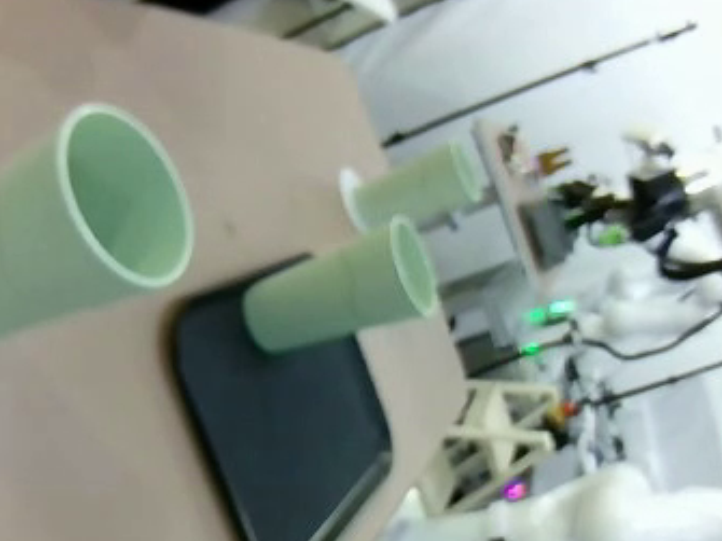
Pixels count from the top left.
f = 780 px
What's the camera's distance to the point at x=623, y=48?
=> 2.791 m.
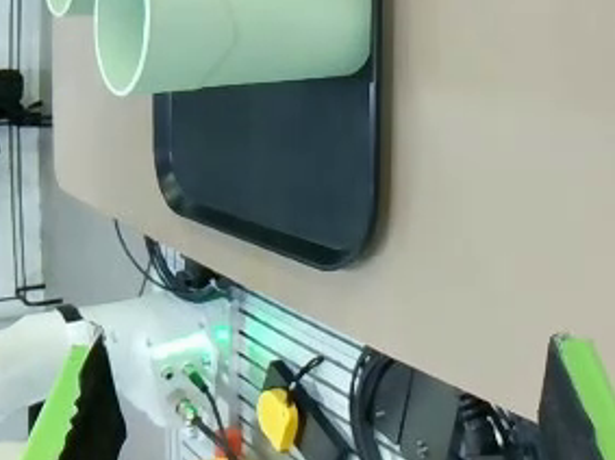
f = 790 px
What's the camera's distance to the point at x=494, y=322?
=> 0.429 m.
